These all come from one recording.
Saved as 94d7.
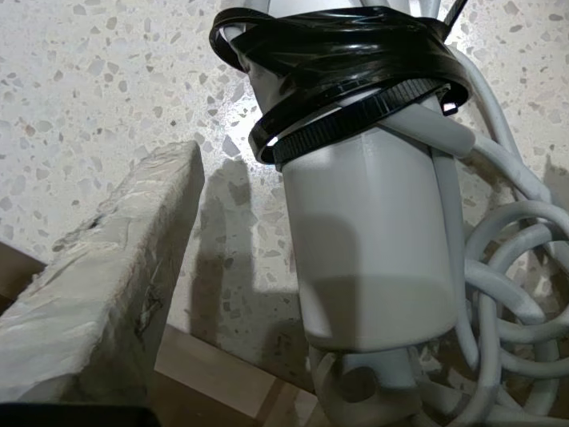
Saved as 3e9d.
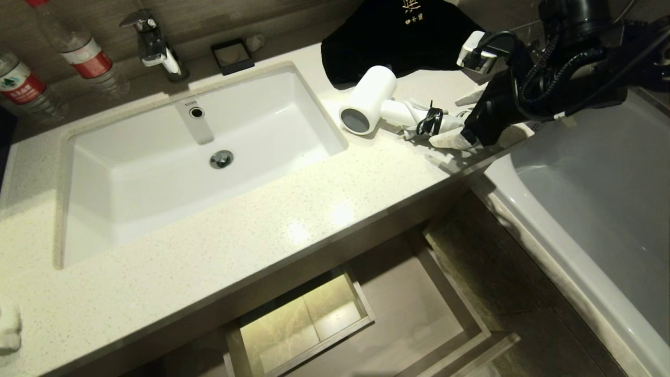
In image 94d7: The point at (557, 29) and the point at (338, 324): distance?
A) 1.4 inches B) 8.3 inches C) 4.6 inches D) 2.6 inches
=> C) 4.6 inches
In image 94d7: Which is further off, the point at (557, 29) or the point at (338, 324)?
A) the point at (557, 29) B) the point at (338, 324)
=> A) the point at (557, 29)
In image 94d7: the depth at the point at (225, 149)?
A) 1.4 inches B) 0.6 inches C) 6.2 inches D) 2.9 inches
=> C) 6.2 inches
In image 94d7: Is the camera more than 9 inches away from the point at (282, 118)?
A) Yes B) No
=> B) No
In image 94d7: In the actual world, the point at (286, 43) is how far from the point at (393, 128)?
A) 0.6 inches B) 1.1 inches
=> B) 1.1 inches
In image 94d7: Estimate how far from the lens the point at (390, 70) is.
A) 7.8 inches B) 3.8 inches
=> B) 3.8 inches
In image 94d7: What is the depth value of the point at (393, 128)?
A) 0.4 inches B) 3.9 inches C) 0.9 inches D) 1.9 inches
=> B) 3.9 inches
